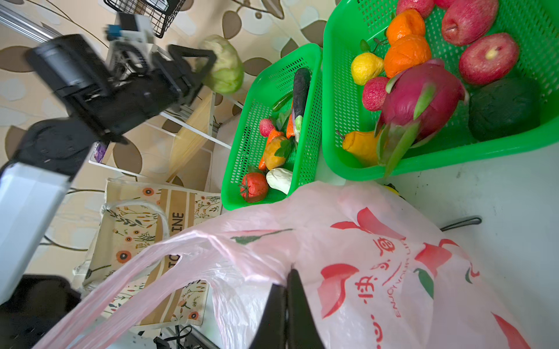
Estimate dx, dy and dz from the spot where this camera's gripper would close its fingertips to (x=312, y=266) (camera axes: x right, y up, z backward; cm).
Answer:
(1.5, 0.0, -1.5)

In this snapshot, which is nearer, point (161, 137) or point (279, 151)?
point (279, 151)

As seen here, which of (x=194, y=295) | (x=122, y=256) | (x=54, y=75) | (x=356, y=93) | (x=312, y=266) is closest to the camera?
(x=312, y=266)

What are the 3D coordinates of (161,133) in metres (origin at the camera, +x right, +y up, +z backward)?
(-0.517, 0.140, -0.803)

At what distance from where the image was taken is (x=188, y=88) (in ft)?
1.035

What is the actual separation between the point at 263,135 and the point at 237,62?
204 millimetres

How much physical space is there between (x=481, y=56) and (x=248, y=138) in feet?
1.566

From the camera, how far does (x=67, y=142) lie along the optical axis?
0.250 meters

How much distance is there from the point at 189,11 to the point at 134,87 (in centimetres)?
33.9

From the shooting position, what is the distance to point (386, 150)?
228 millimetres

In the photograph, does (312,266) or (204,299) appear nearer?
(312,266)

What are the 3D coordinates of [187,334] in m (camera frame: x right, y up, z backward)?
(-0.286, -0.442, -0.560)

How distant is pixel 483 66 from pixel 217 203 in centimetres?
69.7

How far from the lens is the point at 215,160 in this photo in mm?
837

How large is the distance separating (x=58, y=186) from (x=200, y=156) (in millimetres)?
618

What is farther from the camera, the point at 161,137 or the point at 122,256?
the point at 161,137

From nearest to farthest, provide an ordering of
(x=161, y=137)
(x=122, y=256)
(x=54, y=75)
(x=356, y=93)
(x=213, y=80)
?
(x=54, y=75) → (x=213, y=80) → (x=356, y=93) → (x=122, y=256) → (x=161, y=137)

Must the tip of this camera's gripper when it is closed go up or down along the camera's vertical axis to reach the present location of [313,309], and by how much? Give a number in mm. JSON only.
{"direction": "down", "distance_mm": 18}

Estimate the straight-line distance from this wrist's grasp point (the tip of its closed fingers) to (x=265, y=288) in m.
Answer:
0.014

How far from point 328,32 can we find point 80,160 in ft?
1.522

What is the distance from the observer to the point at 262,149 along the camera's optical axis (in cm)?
58.5

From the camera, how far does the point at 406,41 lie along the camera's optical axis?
30.5 cm

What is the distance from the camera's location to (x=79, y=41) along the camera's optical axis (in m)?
0.251

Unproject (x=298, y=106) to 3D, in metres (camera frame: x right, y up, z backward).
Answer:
(0.027, 0.133, -0.437)

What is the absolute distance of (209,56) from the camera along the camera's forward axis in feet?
1.117

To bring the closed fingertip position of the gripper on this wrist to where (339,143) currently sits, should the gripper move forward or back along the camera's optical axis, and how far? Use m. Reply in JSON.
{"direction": "forward", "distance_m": 0.227}

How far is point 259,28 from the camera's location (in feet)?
1.716
